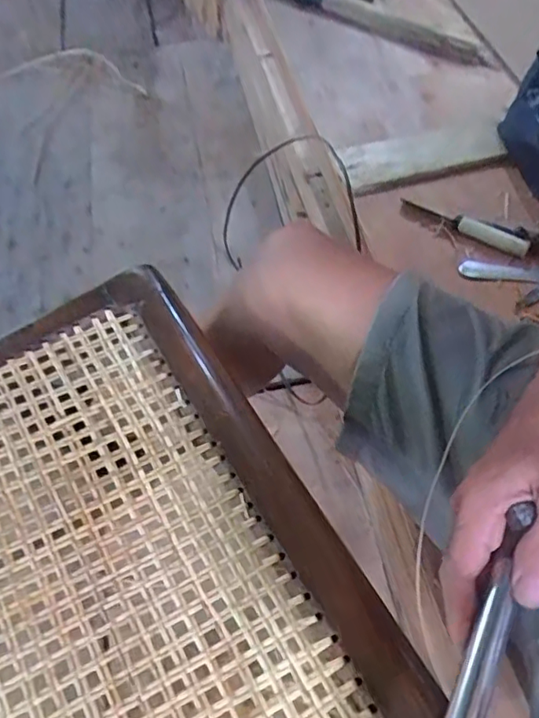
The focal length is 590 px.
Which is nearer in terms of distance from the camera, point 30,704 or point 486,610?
point 486,610

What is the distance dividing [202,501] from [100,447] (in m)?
0.095

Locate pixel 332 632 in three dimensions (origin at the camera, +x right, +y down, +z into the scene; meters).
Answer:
(0.041, 0.178, 0.371)

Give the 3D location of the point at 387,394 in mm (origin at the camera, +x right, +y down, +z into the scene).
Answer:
(105, 32, 517)

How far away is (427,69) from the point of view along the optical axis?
3.330 feet

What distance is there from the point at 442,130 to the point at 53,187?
768mm

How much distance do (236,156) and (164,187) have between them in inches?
6.40

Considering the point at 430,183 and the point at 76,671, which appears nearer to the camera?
the point at 76,671

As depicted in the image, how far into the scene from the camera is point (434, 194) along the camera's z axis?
2.703 ft

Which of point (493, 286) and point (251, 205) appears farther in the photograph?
point (251, 205)

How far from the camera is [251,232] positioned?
1.235 m

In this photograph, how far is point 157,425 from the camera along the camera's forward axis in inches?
18.61

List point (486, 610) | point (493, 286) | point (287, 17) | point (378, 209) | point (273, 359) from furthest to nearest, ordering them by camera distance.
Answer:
1. point (287, 17)
2. point (378, 209)
3. point (493, 286)
4. point (273, 359)
5. point (486, 610)

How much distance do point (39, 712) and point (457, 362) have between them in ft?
1.298

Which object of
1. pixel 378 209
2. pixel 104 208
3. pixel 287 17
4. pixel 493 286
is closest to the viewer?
pixel 493 286

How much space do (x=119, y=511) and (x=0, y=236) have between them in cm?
102.5

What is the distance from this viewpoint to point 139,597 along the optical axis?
0.395 meters

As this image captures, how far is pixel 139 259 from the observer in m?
1.238

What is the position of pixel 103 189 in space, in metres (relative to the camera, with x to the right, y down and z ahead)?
(-0.329, -0.336, 1.248)

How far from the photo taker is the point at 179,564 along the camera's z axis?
15.99 inches

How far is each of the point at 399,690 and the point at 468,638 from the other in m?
0.074

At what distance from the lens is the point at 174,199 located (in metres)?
1.257

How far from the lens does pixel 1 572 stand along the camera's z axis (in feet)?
1.363
